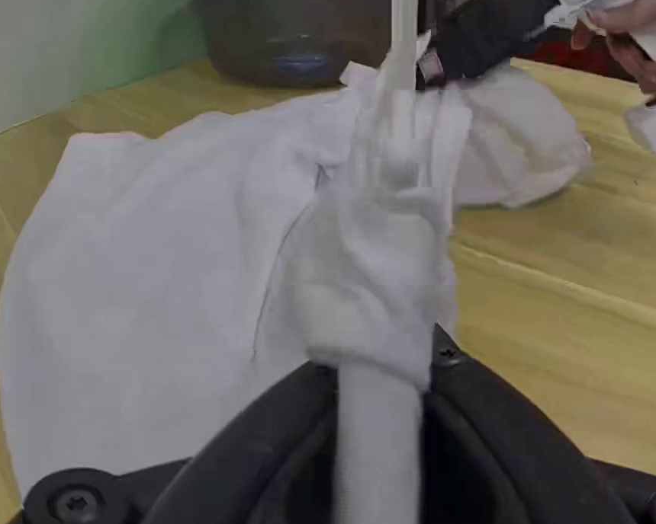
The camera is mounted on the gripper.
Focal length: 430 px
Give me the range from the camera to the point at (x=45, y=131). 49 centimetres.
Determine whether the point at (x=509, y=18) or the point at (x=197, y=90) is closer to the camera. The point at (x=509, y=18).
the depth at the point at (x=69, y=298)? 25 centimetres.
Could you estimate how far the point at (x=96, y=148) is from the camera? 39 centimetres.
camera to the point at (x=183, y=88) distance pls 58 centimetres.
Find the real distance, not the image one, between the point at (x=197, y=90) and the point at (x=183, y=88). 3 centimetres.
